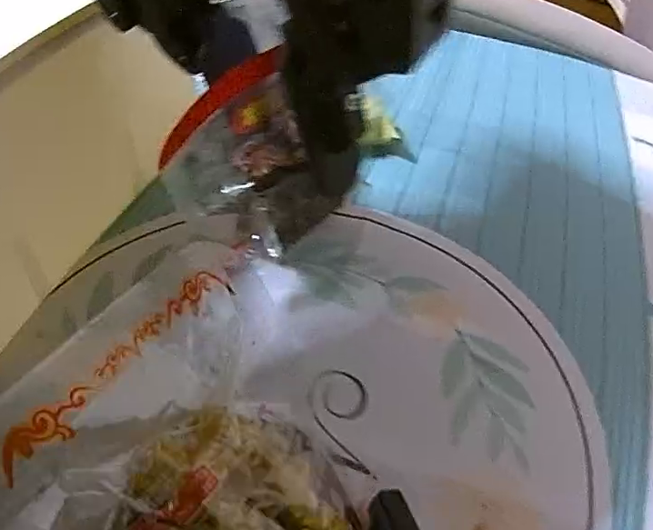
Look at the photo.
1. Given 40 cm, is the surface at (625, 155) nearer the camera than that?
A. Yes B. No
A. Yes
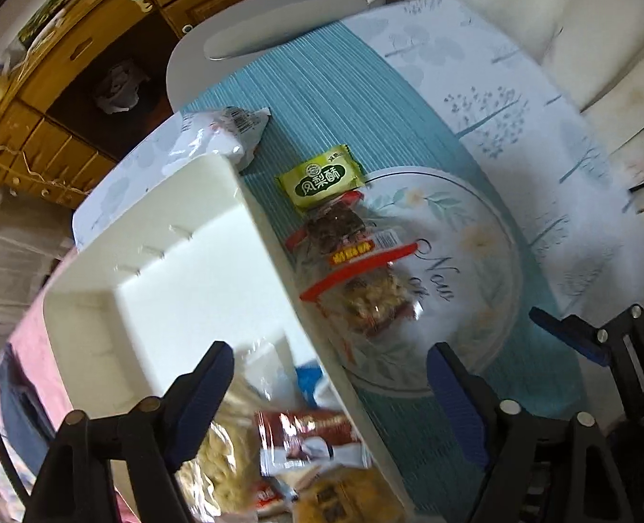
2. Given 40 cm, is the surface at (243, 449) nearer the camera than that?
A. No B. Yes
B. Yes
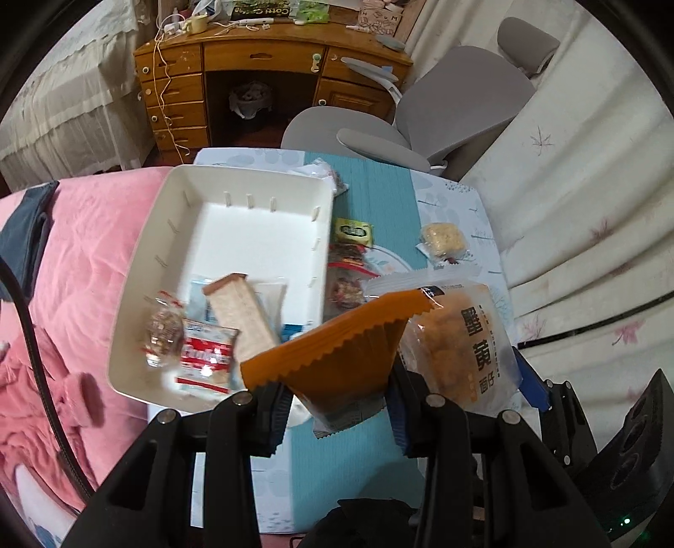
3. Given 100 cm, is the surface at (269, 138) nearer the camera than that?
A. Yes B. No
B. No
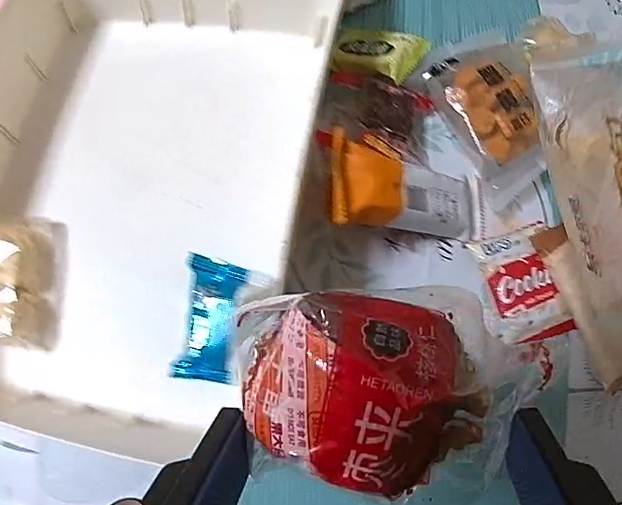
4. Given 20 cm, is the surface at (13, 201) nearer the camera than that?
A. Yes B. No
B. No
